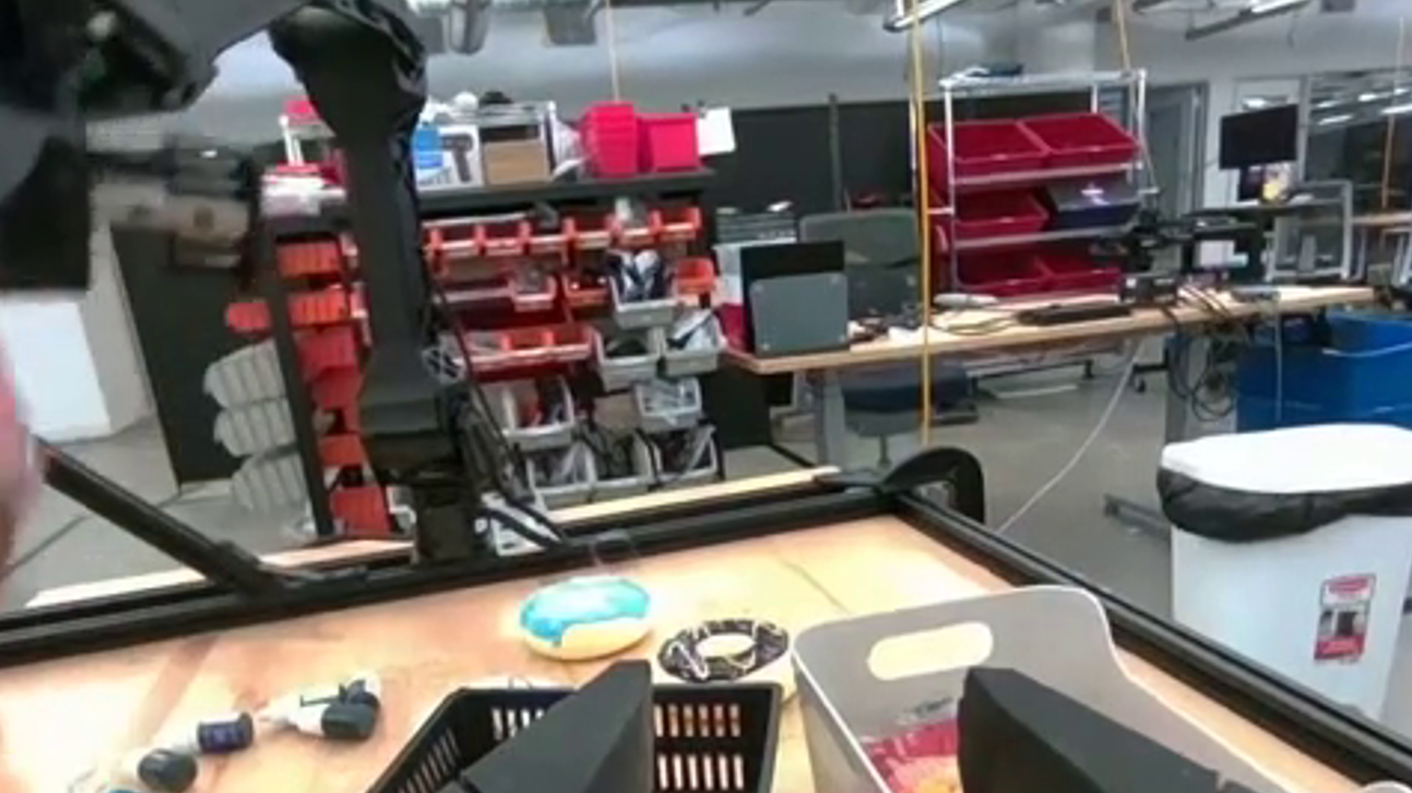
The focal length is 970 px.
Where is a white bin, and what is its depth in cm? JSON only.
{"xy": [1294, 500], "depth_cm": 154.8}
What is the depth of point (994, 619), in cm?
40.7
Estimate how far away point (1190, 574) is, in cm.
172.0
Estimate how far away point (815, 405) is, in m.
2.59
